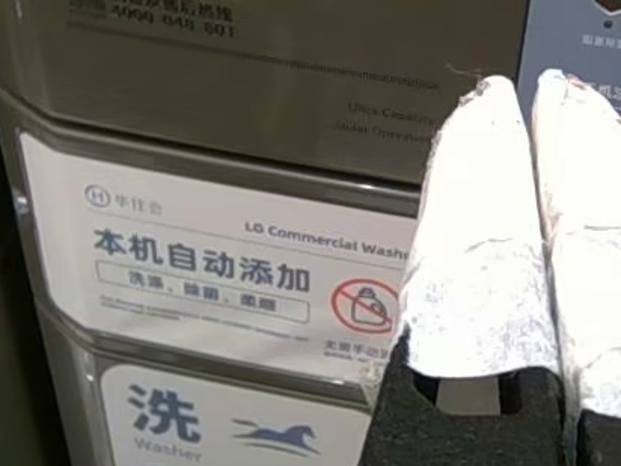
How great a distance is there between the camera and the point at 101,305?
475 mm

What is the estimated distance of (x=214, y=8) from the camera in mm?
350

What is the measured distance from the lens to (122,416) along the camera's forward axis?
527mm

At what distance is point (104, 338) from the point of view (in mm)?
491

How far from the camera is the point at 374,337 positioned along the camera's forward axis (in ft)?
1.44

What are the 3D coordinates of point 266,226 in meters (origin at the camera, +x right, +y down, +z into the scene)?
(-0.017, -0.003, 0.412)

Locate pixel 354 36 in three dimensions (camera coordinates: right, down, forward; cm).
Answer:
(1.6, -6.9, 34.1)

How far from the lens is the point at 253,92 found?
1.209ft

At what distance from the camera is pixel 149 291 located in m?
0.46

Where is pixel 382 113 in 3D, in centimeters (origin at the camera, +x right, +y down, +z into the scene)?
(2.7, -4.4, 35.8)

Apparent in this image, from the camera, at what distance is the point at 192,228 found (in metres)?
0.43

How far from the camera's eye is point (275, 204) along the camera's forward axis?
40.4cm
